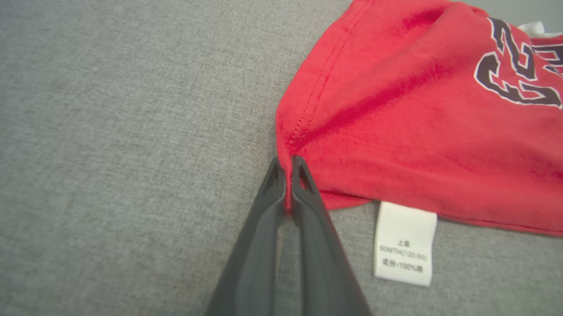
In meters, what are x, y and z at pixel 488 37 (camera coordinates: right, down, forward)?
(0.178, -0.098, 0.175)

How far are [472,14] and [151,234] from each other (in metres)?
0.29

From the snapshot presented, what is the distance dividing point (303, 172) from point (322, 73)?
0.239ft

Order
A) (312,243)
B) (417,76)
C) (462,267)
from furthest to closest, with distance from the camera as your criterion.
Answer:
(417,76)
(462,267)
(312,243)

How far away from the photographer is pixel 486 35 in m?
0.17

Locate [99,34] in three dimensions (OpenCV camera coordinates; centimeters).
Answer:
(-11.0, -7.0, 12.3)

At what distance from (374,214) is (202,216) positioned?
7.6cm

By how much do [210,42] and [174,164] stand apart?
0.283 ft

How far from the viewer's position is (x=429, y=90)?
5.75 inches

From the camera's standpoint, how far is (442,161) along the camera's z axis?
118mm

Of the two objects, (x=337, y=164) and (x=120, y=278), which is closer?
(x=120, y=278)

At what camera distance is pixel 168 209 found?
8.4 centimetres

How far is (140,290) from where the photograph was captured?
0.07 metres

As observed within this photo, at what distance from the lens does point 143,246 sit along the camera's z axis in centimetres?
7.7

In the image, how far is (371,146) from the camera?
11.6 cm

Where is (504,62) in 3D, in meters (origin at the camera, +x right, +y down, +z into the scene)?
(0.191, -0.076, 0.174)

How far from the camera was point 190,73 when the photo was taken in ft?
0.39

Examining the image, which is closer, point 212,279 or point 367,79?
point 212,279

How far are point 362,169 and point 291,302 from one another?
6.7 centimetres

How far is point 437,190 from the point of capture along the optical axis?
0.350 ft

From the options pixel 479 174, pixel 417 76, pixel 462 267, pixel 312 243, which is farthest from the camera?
pixel 417 76

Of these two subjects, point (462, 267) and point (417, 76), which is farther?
point (417, 76)

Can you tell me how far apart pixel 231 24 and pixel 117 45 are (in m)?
0.07
